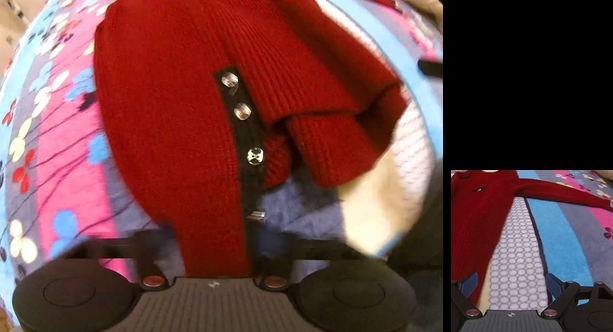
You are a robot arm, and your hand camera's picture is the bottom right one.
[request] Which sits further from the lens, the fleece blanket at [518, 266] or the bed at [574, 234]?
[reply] the bed
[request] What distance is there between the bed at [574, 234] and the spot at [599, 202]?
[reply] around 24.3 cm
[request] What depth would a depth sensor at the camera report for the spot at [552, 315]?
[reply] around 5.9 cm
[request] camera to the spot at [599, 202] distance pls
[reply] around 45.6 cm
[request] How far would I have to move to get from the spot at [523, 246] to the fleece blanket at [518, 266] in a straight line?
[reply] around 5.2 cm
